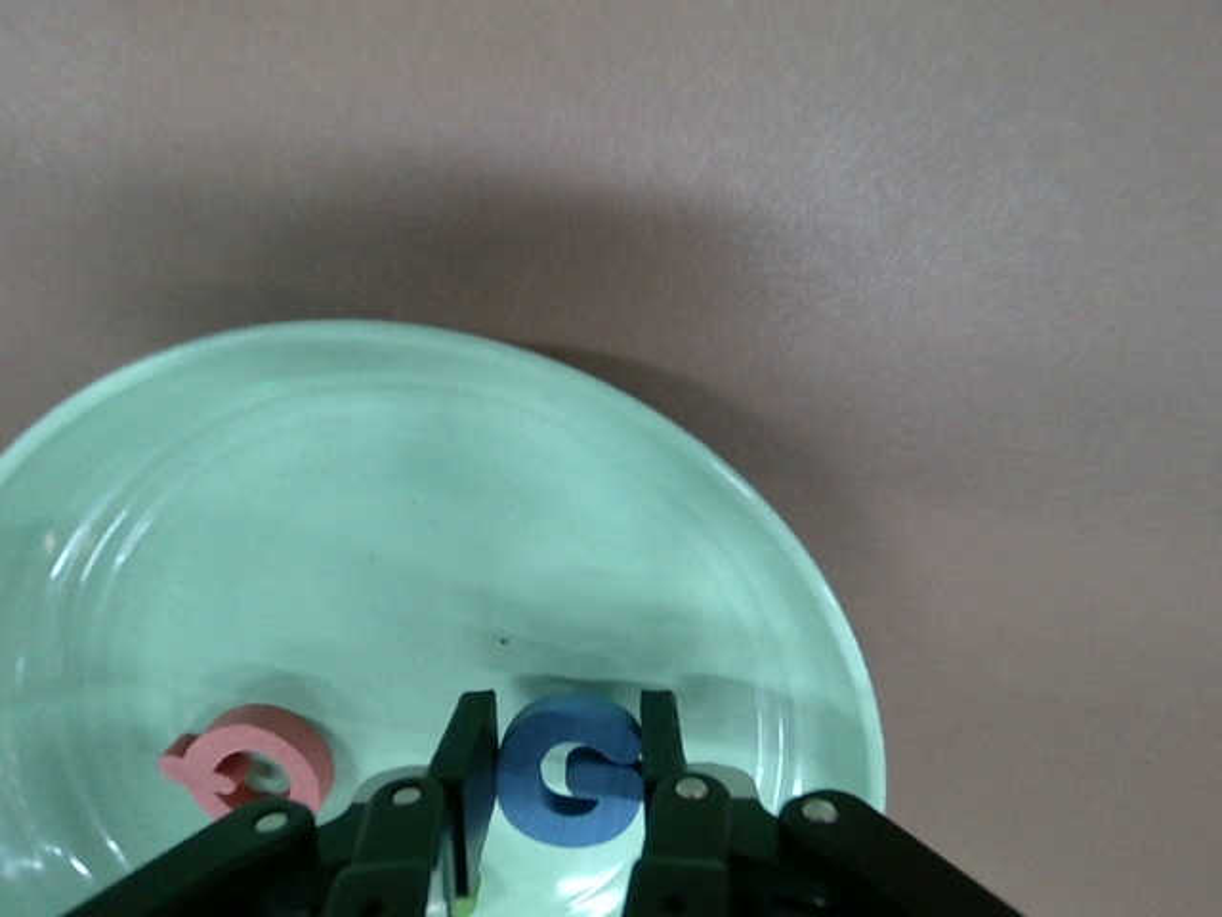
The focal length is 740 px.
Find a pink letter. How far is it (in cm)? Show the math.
Position in the image: (241, 763)
Opposite edges: (161, 767), (331, 755)
Span in pixels = √((331 - 161)² + (767 - 755)²) = 170 px
Real span ≈ 4.0 cm
Distance from the camera = focal length · real span / span in pixels = 740 · 4.0 / 170 = 17.4 cm
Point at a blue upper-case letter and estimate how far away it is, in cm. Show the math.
Position in the image: (566, 768)
Opposite edges: (569, 694), (569, 847)
Span in pixels = 847 - 694 = 153 px
Real span ≈ 3.3 cm
Distance from the camera = focal length · real span / span in pixels = 740 · 3.3 / 153 = 16.0 cm
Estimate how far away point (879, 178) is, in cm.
13.6
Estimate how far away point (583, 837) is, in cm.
15.5
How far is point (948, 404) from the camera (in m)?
0.146
